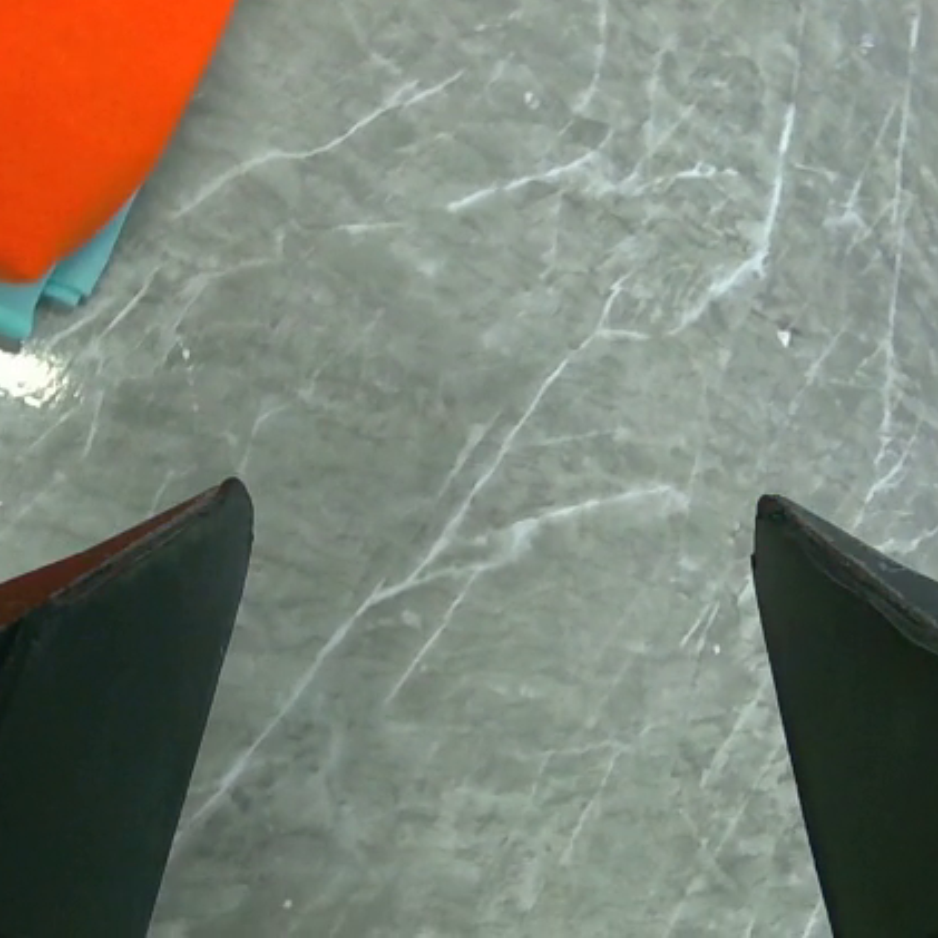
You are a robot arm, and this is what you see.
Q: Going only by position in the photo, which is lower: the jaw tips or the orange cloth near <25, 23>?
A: the jaw tips
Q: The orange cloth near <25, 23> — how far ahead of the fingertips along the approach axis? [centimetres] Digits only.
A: 13.5
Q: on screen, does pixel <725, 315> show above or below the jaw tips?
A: above
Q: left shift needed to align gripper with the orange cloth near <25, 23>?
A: yes
